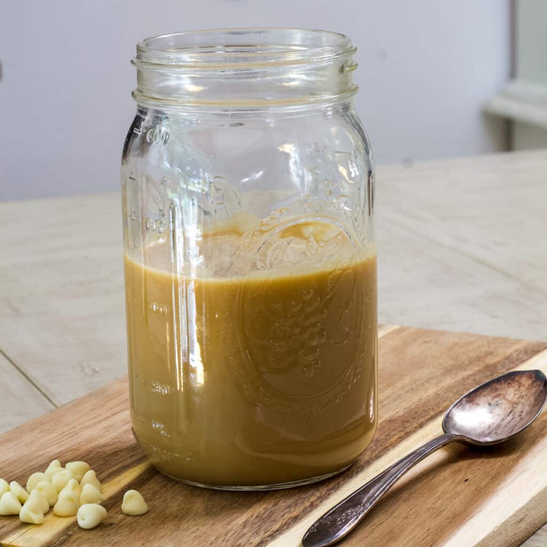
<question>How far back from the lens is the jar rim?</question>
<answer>Approximately 53 centimeters.</answer>
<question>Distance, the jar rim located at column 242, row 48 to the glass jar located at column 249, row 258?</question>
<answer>Approximately 9 centimeters.</answer>
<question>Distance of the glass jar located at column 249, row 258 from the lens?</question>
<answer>Approximately 50 centimeters.</answer>
